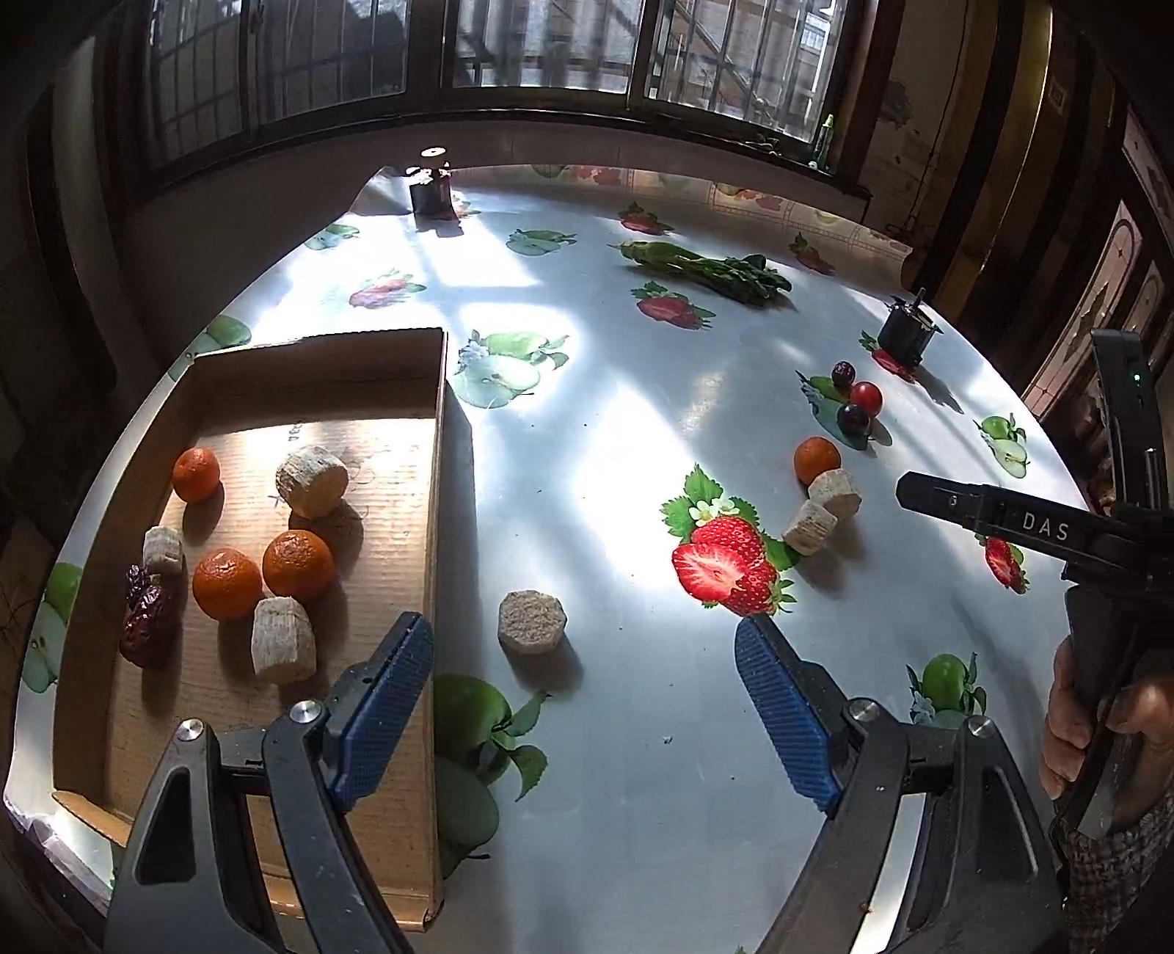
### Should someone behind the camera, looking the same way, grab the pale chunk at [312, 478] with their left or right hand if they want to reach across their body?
Right

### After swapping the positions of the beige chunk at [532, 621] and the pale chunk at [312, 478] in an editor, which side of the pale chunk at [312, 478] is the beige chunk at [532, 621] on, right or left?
Left

